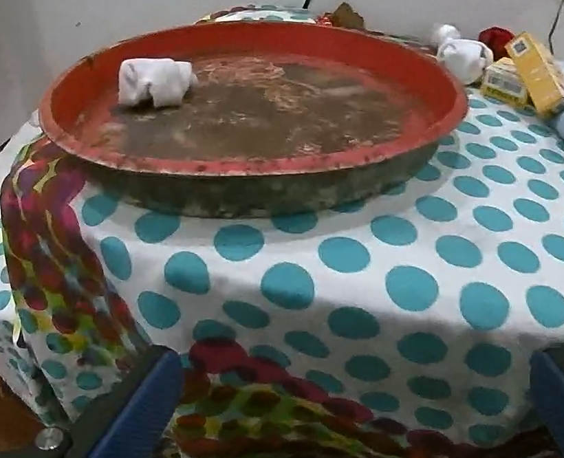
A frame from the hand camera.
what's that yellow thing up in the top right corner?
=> it's a small yellow box, next to another one.
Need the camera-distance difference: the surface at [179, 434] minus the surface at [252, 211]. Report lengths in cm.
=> 6.4
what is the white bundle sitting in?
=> the rolled-up white bundle is in the big round red tray.
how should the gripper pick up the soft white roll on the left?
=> pinch it gently around the middle and lift straight up
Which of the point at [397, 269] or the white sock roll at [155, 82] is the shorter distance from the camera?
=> point at [397, 269]
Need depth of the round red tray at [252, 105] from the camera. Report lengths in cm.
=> 33.8
